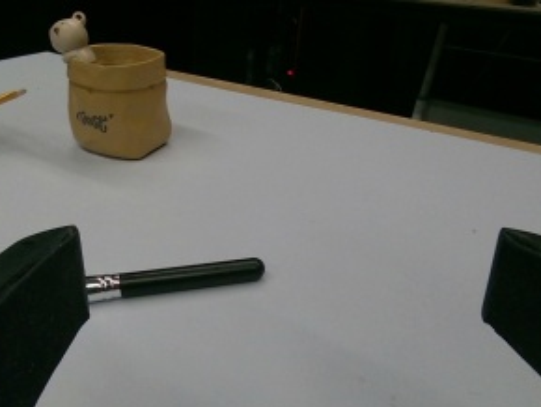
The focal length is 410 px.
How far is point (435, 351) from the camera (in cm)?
18.3
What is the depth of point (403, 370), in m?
0.175
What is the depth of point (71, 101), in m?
0.326
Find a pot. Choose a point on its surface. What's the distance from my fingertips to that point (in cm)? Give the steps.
Where the fingertips would meet: at (279, 247), depth ≈ 11.2 cm
Pot: at (120, 101), depth ≈ 30.9 cm
Ahead = object depth − fingertip depth = 30.9 − 11.2 = 19.7 cm
Right of the fingertips ≈ -10.5 cm
Down from the fingertips ≈ -10.0 cm
Total distance = √(ahead² + right² + down²) = √(19.7² + (-10.5)² + (-10.0)²) = 24.5 cm
